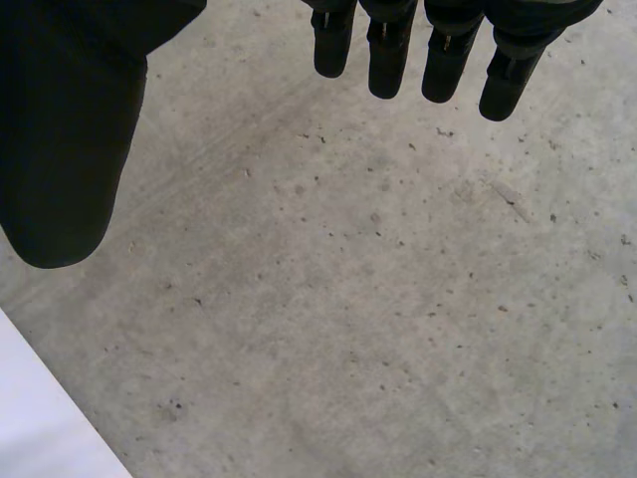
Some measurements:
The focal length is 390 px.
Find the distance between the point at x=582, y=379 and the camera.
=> 49.1 centimeters.
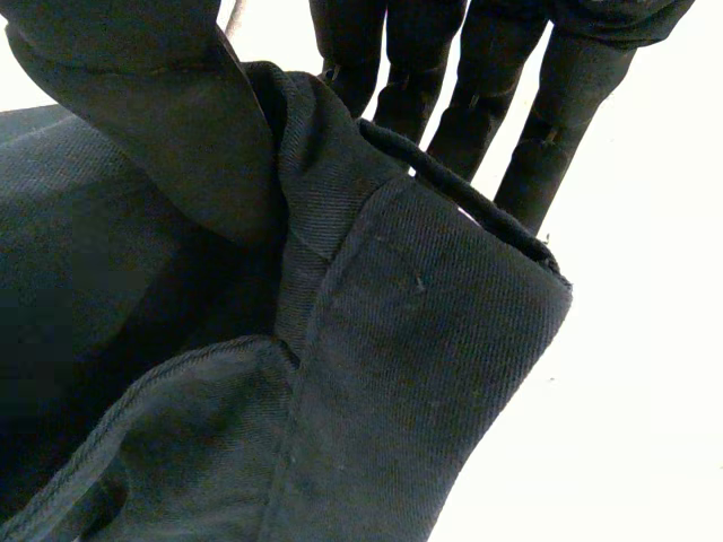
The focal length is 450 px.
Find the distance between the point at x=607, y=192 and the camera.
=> 55.4 centimeters.
